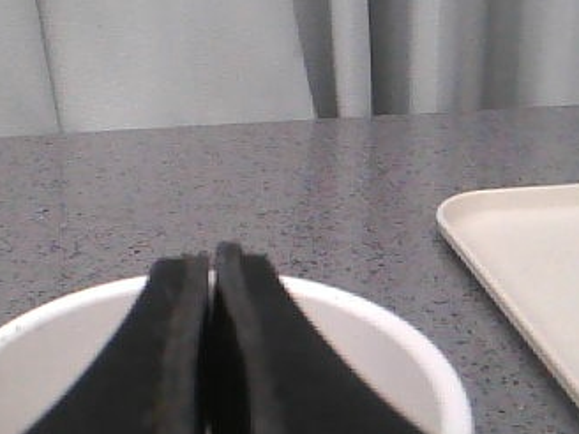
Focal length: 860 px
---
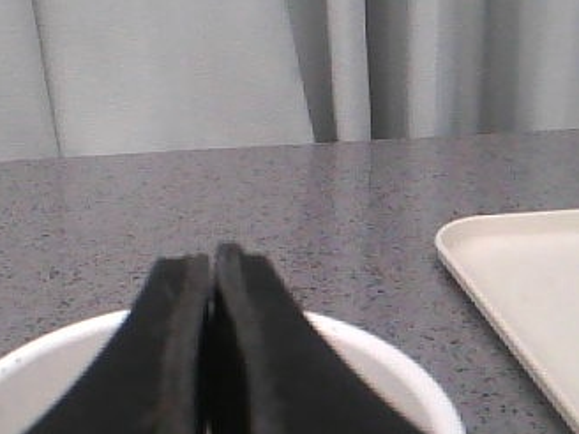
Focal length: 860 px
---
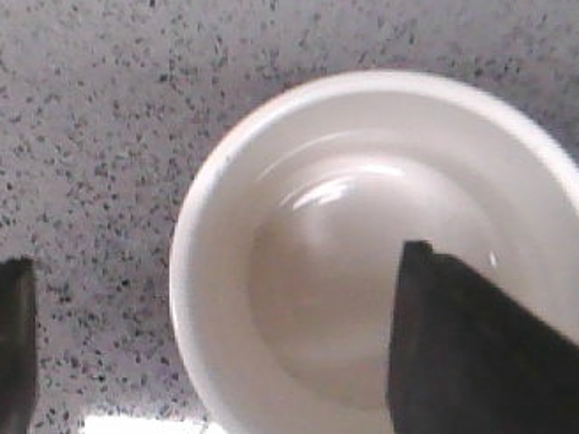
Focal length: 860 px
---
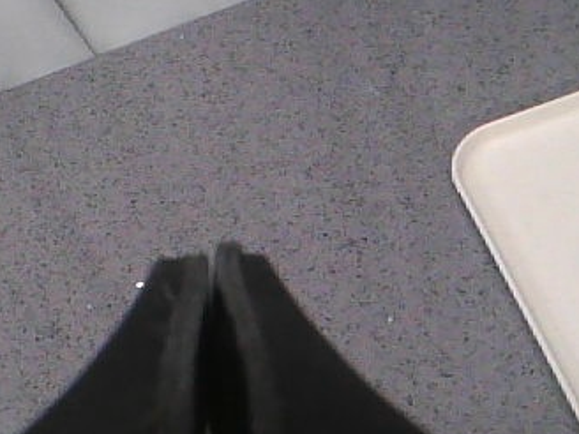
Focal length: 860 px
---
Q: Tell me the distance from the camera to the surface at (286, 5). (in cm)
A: 65.8 centimetres
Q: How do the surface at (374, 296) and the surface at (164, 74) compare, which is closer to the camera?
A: the surface at (374, 296)
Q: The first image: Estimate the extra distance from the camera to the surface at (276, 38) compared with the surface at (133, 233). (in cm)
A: 16.7 centimetres
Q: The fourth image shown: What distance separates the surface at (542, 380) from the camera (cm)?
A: 46.1 centimetres
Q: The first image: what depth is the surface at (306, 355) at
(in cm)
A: 9.1 centimetres
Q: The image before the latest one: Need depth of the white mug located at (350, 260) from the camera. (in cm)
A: 27.3 centimetres
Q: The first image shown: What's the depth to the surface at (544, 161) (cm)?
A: 54.0 centimetres
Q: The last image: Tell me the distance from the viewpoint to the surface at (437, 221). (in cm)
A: 52.4 centimetres
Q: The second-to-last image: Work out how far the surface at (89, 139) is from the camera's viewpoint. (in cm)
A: 28.4 centimetres
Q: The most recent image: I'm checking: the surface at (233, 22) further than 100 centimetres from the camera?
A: no
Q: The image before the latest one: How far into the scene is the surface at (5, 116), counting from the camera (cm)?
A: 28.6 centimetres
